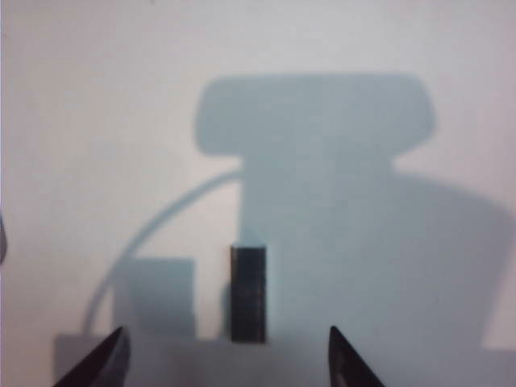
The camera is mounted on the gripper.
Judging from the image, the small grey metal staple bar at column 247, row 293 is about 0.04 meters long.
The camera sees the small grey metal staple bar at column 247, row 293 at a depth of 0.13 meters.
